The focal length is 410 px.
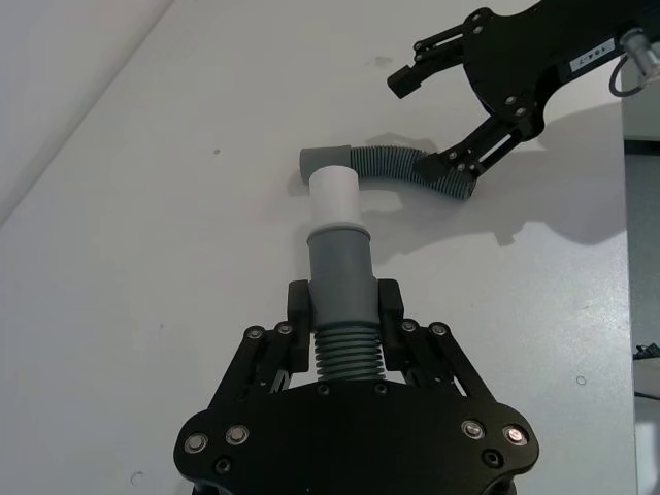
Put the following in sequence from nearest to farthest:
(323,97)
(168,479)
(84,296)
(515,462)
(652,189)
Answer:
(515,462), (168,479), (84,296), (323,97), (652,189)

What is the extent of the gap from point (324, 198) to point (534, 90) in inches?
5.09

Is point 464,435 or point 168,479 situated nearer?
point 464,435

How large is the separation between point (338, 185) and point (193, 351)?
0.178 metres

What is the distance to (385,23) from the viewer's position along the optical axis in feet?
1.441

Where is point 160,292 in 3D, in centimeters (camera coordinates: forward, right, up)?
(31.4, -13.1, -3.4)

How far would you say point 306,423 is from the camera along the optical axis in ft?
0.343

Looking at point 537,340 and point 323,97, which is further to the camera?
point 323,97

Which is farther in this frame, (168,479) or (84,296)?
(84,296)

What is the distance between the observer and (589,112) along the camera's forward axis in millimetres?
334

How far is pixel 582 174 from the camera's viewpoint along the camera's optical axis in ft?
1.009

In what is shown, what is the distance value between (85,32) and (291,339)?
0.440 m

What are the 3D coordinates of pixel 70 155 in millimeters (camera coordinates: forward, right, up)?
(397, -256, 92)

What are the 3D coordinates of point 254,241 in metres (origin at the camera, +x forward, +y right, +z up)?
(0.326, -0.060, 0.005)

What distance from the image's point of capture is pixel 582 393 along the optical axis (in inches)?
9.31

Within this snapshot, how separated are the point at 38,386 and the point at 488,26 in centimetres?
37.0

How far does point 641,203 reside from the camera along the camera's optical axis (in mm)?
1096

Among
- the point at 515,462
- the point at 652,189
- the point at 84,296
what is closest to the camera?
the point at 515,462

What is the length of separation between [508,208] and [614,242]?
2.84 inches

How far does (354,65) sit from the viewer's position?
1.355ft

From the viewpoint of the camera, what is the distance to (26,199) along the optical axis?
379 mm

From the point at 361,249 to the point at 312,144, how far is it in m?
0.224

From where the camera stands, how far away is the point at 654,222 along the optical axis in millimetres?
1065
